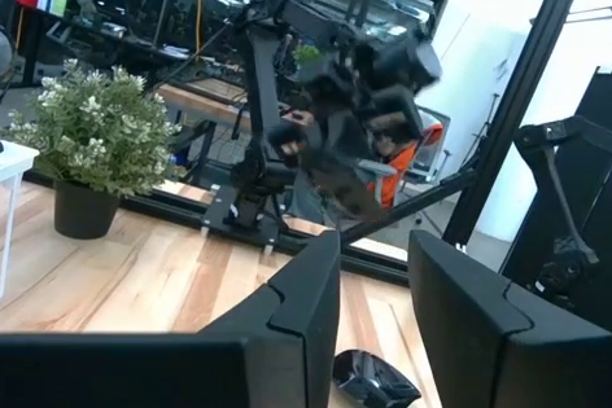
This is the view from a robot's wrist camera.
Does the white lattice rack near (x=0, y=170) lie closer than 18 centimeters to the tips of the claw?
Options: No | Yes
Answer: No
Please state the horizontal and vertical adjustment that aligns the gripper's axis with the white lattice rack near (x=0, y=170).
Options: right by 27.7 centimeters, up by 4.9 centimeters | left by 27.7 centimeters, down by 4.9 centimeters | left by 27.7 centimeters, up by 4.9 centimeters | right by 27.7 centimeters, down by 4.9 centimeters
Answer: left by 27.7 centimeters, down by 4.9 centimeters
